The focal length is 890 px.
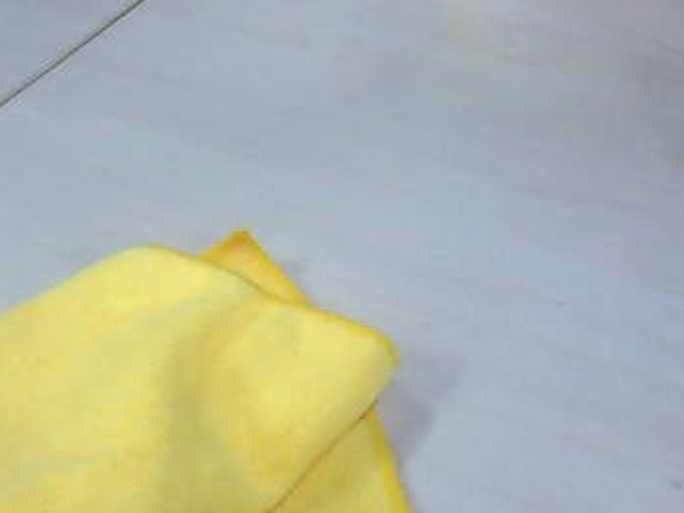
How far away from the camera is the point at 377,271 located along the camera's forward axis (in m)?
0.341

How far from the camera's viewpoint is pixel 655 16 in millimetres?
499

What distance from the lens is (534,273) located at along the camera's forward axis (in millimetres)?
344

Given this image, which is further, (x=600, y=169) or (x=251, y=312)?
(x=600, y=169)

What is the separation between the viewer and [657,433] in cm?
29.1

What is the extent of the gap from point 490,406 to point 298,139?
0.536ft

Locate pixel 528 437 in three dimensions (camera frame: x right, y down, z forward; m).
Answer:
(0.059, 0.058, 0.286)

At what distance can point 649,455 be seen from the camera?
28.4 centimetres

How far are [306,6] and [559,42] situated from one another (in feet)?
0.442

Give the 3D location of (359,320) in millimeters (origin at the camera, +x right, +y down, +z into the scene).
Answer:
(6, 23, 321)

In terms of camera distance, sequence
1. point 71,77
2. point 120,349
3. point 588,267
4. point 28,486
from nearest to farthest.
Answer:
point 28,486 → point 120,349 → point 588,267 → point 71,77

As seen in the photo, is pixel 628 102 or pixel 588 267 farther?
pixel 628 102

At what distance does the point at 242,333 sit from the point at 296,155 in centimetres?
13.7

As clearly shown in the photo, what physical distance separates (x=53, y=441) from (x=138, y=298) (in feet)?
0.248

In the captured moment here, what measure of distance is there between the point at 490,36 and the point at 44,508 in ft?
1.174

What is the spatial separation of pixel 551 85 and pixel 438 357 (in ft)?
0.626

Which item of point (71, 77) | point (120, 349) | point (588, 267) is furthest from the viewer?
point (71, 77)

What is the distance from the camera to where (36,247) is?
0.341m

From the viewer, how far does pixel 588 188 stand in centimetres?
38.4

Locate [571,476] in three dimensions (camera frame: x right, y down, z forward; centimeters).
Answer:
(7.0, 6.8, 27.6)

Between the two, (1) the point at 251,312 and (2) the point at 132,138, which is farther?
(2) the point at 132,138

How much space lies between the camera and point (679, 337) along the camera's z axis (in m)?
0.323

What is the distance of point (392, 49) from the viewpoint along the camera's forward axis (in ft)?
1.524
